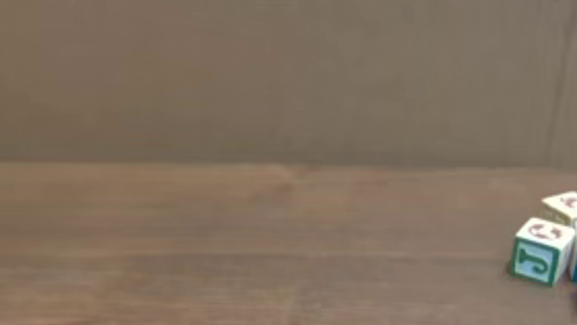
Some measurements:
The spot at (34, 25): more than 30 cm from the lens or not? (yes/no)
yes
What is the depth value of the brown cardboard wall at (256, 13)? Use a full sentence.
The z-distance from the camera to the brown cardboard wall at (256, 13) is 59.1 cm.
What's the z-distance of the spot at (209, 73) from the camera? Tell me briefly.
The scene depth at the spot at (209, 73) is 61.9 cm.
